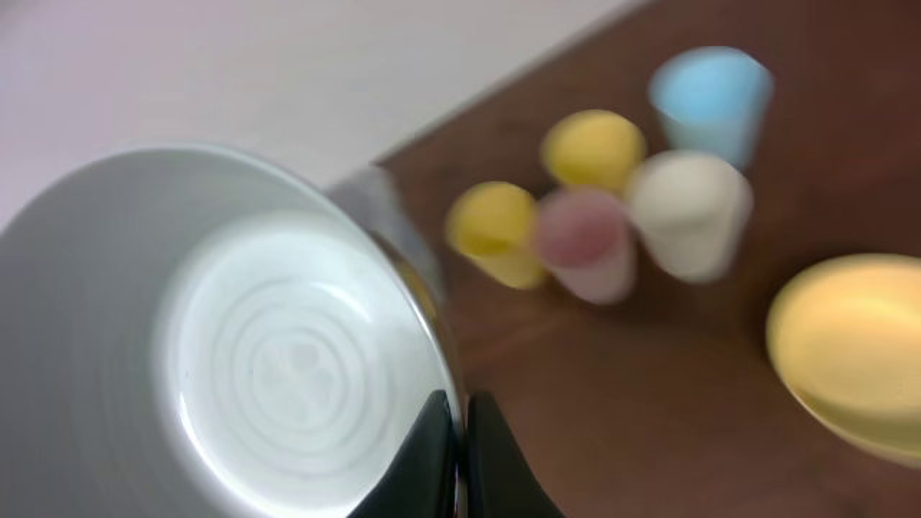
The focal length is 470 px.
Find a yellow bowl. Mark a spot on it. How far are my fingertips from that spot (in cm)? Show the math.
Where the fingertips would meet: at (455, 428), depth ≈ 9.5 cm
Yellow bowl: at (845, 310), depth ≈ 31.6 cm
Ahead = object depth − fingertip depth = 31.6 − 9.5 = 22.1 cm
Right of the fingertips ≈ 26.6 cm
Down from the fingertips ≈ 0.1 cm
Straight-line distance = √(ahead² + right² + down²) = √(22.1² + 26.6² + 0.1²) = 34.6 cm
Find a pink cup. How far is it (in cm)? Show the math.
Pixel: (583, 243)
Opposite edges: (534, 246), (632, 246)
Size in pixels = 632 − 534 = 98 px
Actual size ≈ 7.2 cm
Distance from the camera = focal length × actual size / size in pixels = 470 × 7.2 / 98 = 34.5 cm
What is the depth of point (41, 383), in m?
0.131
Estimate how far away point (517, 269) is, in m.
0.416
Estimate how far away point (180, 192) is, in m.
0.131
